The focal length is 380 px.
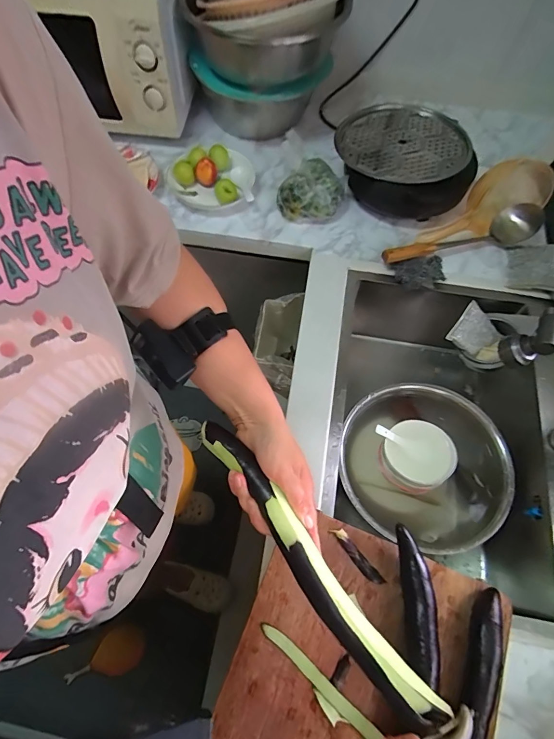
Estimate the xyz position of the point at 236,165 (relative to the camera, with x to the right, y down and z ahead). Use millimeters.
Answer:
(-101, -471, 960)

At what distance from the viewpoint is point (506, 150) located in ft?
3.513

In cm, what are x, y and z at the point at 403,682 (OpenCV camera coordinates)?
(12.6, 31.3, 34.6)

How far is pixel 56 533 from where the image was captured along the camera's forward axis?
0.226 metres

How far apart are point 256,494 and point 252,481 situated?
1.5 centimetres

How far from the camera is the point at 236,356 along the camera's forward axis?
414 millimetres

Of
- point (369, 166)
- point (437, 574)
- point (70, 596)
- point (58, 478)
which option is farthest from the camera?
point (369, 166)

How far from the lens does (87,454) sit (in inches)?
9.70

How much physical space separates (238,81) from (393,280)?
551mm

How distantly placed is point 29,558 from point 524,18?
1.356 meters

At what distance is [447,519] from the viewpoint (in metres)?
0.708

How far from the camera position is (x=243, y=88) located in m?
0.900

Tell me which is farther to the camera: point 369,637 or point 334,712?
point 334,712

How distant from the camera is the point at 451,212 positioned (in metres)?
0.912

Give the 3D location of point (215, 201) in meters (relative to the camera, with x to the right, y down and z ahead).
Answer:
(-0.145, -0.373, 0.915)

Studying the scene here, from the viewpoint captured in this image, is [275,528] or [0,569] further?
[275,528]

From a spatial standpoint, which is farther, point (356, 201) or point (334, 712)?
point (356, 201)

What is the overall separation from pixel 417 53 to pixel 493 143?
1.202 ft

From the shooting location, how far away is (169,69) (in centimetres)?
89.1

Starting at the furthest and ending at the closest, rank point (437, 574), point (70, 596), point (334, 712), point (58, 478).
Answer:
point (437, 574) → point (334, 712) → point (70, 596) → point (58, 478)

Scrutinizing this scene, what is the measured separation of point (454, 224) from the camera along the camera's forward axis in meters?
0.859

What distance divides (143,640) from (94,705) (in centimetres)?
21.9

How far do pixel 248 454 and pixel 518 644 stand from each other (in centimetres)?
50.6
